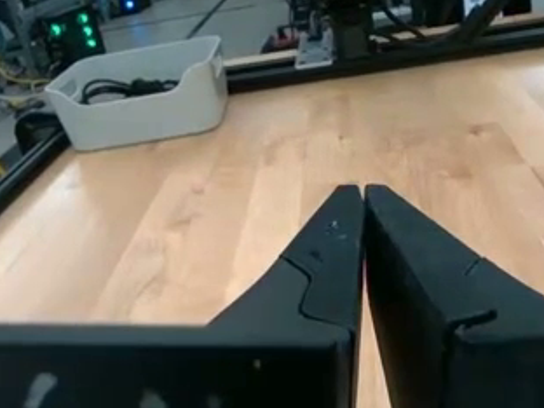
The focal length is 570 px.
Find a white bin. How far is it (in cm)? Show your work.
Location: (183, 112)
Endpoints: (56, 111), (224, 80)
Size in pixels = √((224 − 56)² + (111 − 80)²) = 171 px
Actual size ≈ 19.1 cm
Distance = focal length × actual size / size in pixels = 570 × 19.1 / 171 = 63.7 cm
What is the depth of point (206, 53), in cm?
73.0
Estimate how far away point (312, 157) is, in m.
0.54
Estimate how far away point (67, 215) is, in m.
0.52
